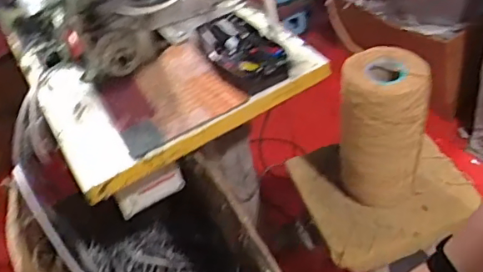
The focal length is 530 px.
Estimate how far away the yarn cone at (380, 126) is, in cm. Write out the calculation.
Edge pixels: (386, 46), (384, 205)
True size ≈ 30.2 cm
Size in pixels = √((386 - 384)² + (205 - 46)²) = 159 px
Distance from the camera = focal length · true size / size in pixels = 530 · 30.2 / 159 = 100.7 cm
